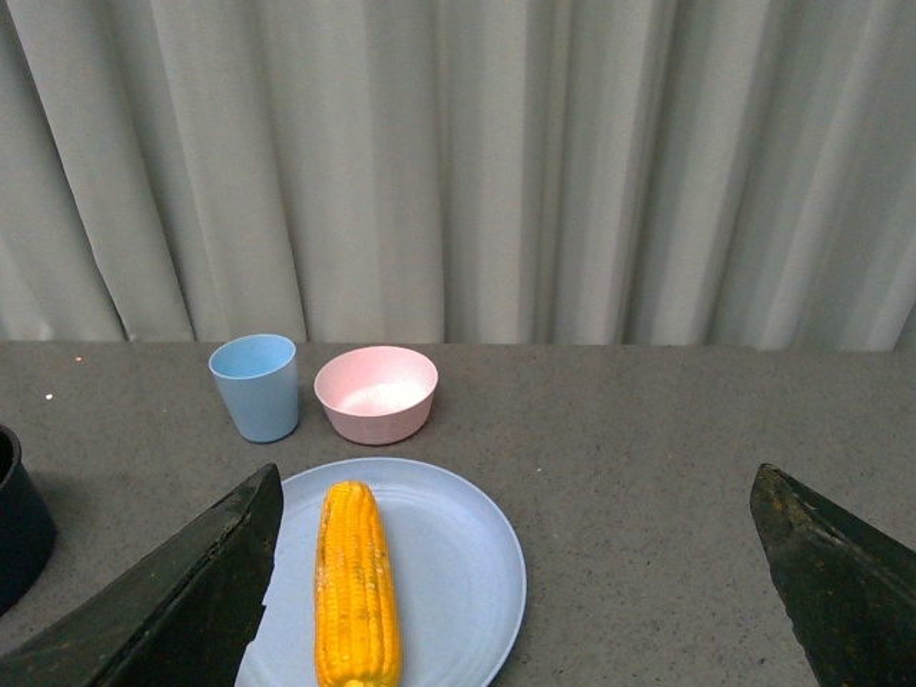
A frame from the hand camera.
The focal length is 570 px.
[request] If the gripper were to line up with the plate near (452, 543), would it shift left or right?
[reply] That's left.
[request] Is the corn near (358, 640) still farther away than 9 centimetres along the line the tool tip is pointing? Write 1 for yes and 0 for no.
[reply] 1
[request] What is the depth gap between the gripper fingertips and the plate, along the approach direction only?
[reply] Approximately 22.3 centimetres.
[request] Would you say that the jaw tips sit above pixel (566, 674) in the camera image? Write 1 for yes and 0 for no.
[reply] 1.
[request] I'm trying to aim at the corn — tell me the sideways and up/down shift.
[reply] 6.4 centimetres left and 22.9 centimetres down, roughly.
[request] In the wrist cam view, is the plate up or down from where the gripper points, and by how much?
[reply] 27.1 centimetres down in the tool frame.
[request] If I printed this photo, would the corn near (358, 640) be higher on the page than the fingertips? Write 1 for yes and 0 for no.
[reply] 0.
